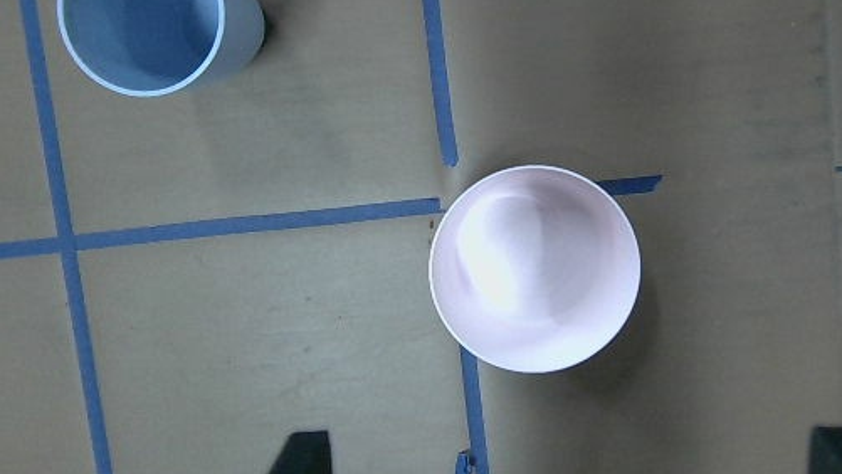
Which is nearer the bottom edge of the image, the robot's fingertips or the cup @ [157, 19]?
The robot's fingertips.
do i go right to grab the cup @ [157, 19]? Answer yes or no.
No.
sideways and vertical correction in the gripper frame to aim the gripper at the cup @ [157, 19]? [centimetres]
21.4 cm left, 10.6 cm up.
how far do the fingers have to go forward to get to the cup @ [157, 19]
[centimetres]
~29.1 cm.
